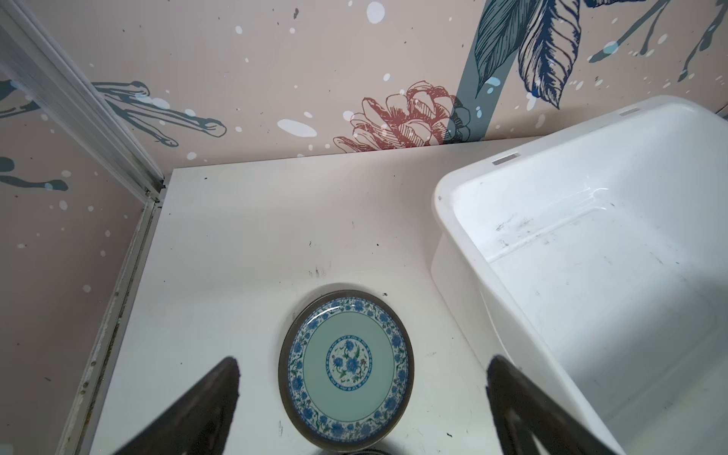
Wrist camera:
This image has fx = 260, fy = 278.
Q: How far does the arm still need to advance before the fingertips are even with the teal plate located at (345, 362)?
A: about 13.8 centimetres
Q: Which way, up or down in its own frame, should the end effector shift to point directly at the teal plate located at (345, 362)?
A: down
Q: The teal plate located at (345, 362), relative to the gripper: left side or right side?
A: left
